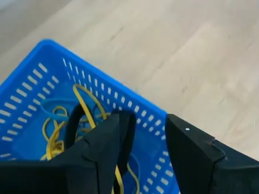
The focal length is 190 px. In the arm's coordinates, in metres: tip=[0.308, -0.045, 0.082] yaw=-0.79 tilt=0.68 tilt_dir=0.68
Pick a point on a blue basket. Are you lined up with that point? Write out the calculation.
Blue basket: pixel (21, 117)
Where the gripper would land if lowered vertically: (131, 133)
Gap right in the picture ≈ -0.101 m
Gap up in the picture ≈ 0.016 m
Picture right, in the arm's axes = (cos(yaw), sin(yaw)) = (cos(-0.79), sin(-0.79)) = (0.704, -0.710)
Picture up, in the arm's axes = (-sin(yaw), cos(yaw)) = (0.710, 0.704)
Move = gap right × picture right + gap up × picture up = -0.101 × (0.704, -0.710) + 0.016 × (0.710, 0.704) = (-0.060, 0.083) m
Goal = tip + move = (0.308, -0.045) + (-0.060, 0.083) = (0.248, 0.038) m
Distance to move = √((-0.060)² + 0.083²) = 0.102 m
Lined up (within 0.02 m)? 0.102 ≥ 0.02, so no
